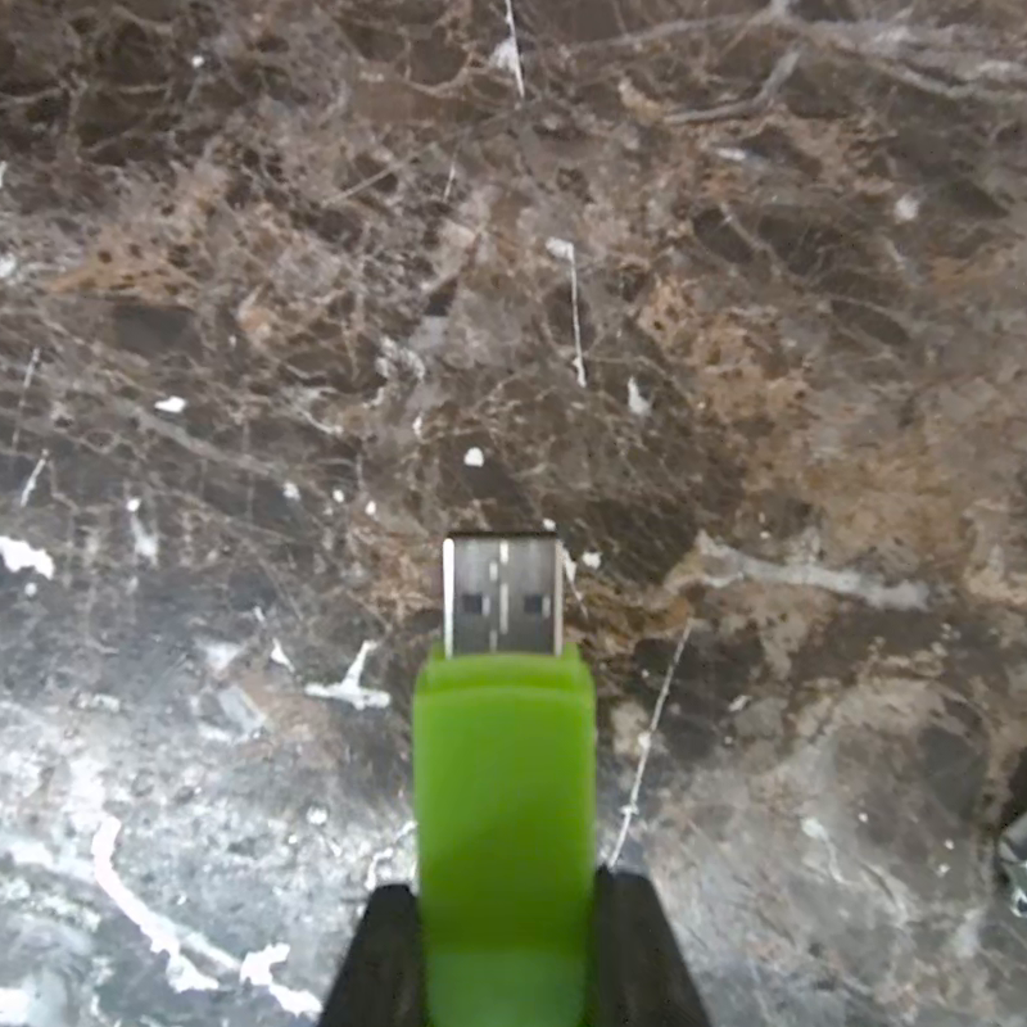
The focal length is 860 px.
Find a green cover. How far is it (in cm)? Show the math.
Location: (502, 709)
Opposite edges: (418, 861), (593, 859)
Size in the image = √((593 − 418)² + (861 − 859)²) = 175 px
Real size ≈ 1.8 cm
Depth = focal length × real size ÷ size in the image = 860 × 1.8 ÷ 175 = 8.8 cm
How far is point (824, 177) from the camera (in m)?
0.150
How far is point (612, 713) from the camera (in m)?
0.149
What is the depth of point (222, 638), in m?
0.145
